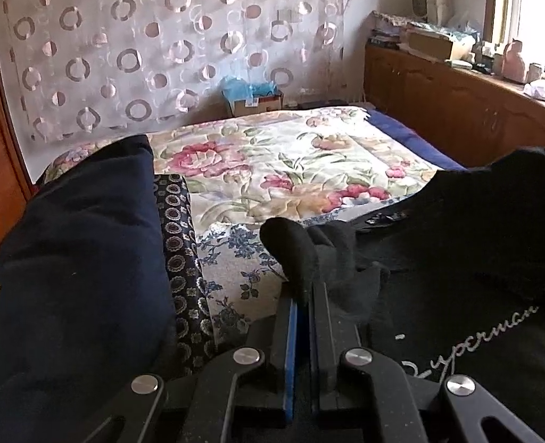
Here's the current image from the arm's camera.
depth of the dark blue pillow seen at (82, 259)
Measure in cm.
About 20.3 cm.
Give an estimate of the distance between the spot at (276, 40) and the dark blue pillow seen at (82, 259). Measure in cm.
About 186.9 cm.
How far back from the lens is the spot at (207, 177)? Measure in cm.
About 91.5 cm.
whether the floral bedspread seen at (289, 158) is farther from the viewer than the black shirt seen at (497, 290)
Yes.
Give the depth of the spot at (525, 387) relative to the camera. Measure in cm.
About 16.7 cm.
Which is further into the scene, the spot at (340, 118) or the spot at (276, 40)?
The spot at (276, 40).
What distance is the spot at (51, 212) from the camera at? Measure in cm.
About 23.6 cm.
